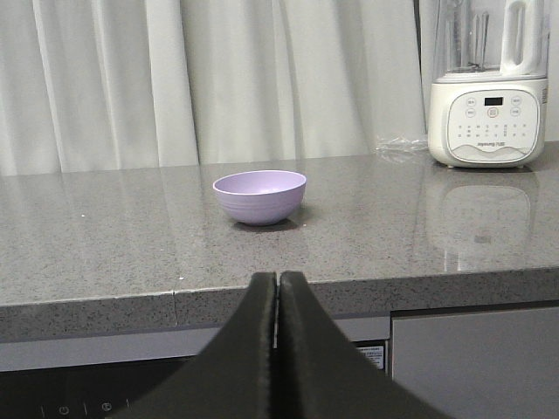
Q1. Horizontal alignment with the bowl requires moving which way, left or right?
[a] left
[b] right
A1. [a]

Q2. What is the projected distance from the fingertips to the bowl along the approach direction?
[a] 41.6 centimetres
[b] 28.9 centimetres
A2. [a]

